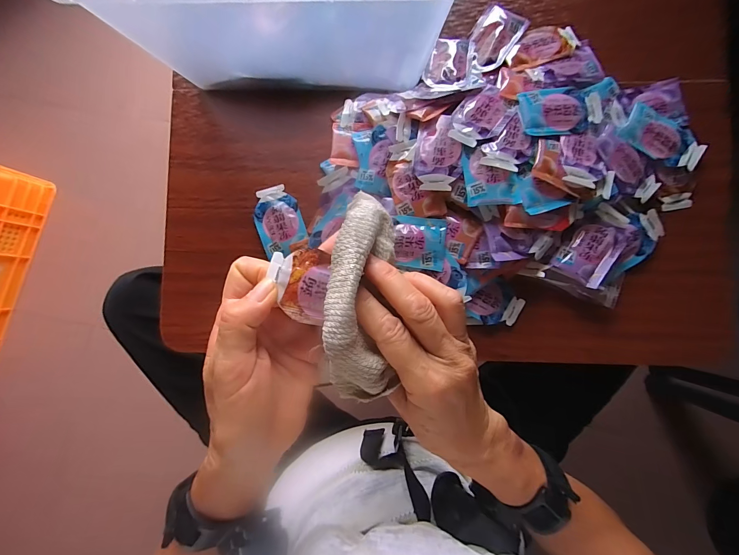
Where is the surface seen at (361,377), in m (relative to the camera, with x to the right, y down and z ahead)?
(-0.005, 0.060, 0.198)

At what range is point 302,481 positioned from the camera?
1.163 ft

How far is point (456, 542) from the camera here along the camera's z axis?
239 millimetres

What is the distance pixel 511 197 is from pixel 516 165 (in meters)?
0.029

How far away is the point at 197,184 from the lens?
350 millimetres

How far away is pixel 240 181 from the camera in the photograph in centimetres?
35.1

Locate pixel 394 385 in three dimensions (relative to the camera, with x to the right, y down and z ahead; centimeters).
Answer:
(1.6, 7.0, 21.2)

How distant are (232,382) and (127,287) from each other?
0.326 m

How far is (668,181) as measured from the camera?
12.56 inches

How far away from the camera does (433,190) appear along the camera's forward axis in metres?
0.309

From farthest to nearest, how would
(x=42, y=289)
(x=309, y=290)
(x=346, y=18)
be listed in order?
1. (x=42, y=289)
2. (x=346, y=18)
3. (x=309, y=290)

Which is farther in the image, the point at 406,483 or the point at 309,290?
the point at 406,483

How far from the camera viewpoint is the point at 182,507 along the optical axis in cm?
22.4

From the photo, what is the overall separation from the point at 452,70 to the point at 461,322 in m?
0.269

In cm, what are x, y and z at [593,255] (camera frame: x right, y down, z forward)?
(21.0, -2.1, 30.9)

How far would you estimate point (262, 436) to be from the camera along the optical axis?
0.660ft

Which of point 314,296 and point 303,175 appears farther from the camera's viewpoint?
point 303,175

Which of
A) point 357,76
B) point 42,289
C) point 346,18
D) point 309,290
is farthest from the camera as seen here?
point 42,289

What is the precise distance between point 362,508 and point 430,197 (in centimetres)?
30.2

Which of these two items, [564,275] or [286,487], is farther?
[286,487]

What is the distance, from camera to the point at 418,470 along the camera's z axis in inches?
13.12

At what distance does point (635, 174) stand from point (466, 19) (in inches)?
9.10

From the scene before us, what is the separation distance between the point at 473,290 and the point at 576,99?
204mm
